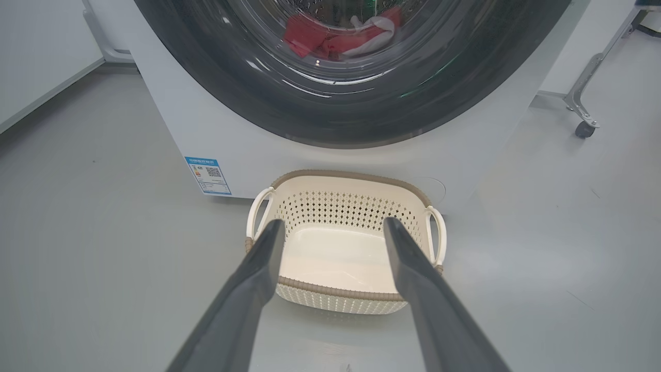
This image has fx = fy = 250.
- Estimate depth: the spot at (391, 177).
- 43.0 cm
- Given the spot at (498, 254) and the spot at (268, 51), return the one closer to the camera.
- The spot at (268, 51)
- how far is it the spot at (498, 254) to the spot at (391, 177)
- 26.0 cm
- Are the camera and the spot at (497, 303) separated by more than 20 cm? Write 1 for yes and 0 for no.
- 1
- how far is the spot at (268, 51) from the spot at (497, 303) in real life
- 50.7 cm
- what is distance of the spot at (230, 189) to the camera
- 49.3 cm
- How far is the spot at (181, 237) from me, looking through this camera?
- 47.4 cm
